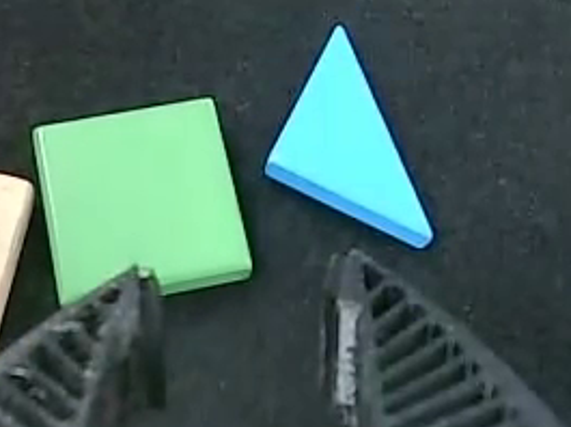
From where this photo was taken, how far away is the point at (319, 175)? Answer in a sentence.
It's 18.6 centimetres away.

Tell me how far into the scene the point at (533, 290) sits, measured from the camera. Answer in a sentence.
That's 19.2 centimetres.

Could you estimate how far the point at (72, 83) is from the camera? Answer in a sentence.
Its depth is about 19.7 centimetres.

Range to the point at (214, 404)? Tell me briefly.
Roughly 17.8 centimetres.

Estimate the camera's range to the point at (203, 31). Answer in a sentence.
The depth is 20.4 centimetres.

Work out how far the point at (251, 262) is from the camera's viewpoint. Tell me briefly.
Somewhere near 18.0 centimetres.

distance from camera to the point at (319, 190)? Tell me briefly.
Around 18.7 centimetres.

